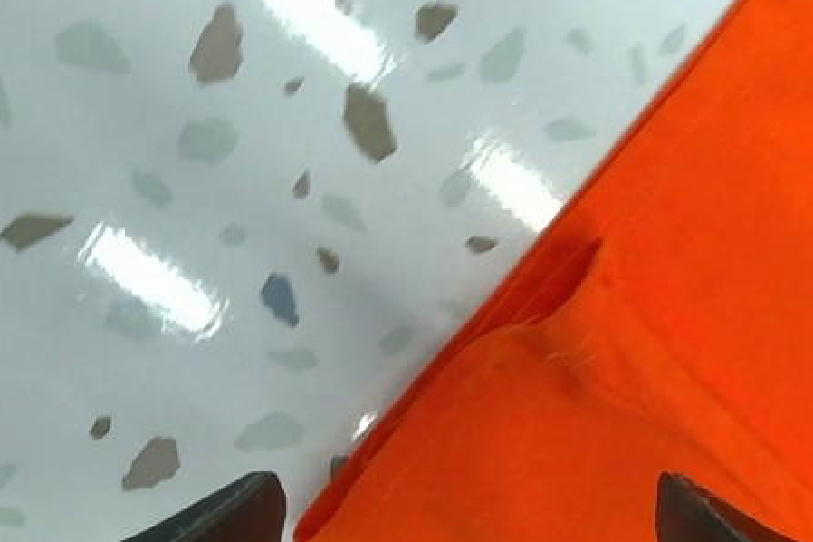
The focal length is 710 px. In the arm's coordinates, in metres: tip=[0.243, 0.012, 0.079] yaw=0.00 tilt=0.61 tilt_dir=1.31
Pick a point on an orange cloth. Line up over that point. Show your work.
Orange cloth: at (803, 303)
Where the gripper would land: (435, 396)
Error right in the image ≈ 0.125 m
Error up in the image ≈ 0.024 m
Image right, in the arm's axes = (cos(yaw), sin(yaw)) = (cos(0.00), sin(0.00)) = (1.000, 0.000)
Image up, in the arm's axes = (-sin(yaw), cos(yaw)) = (0.000, 1.000)
Move = error right × image right + error up × image up = 0.125 × (1.000, 0.000) + 0.024 × (0.000, 1.000) = (0.125, 0.024) m
Target = tip + move = (0.243, 0.012) + (0.125, 0.024) = (0.368, 0.036) m
Distance to move = √(0.125² + 0.024²) = 0.127 m
Lined up already (within 0.02 m)? 0.127 ≥ 0.02, so no
